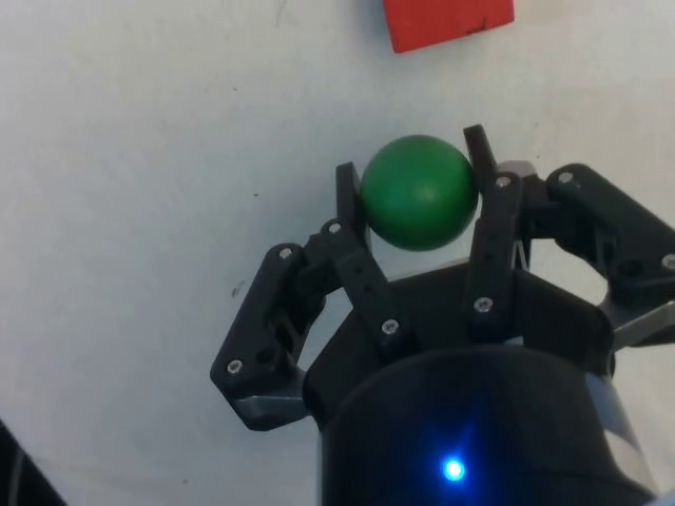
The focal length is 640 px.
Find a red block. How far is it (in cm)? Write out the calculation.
Location: (446, 22)
Edge pixels: (388, 26), (502, 26)
Size in pixels = 502 - 388 = 114 px
Actual size ≈ 4.5 cm
Depth = focal length · actual size / size in pixels = 640 · 4.5 / 114 = 25.3 cm
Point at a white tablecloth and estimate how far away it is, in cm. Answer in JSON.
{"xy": [159, 157], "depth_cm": 35.8}
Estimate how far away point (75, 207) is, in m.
0.382
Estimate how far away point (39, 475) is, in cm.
54.5
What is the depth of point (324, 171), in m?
0.355
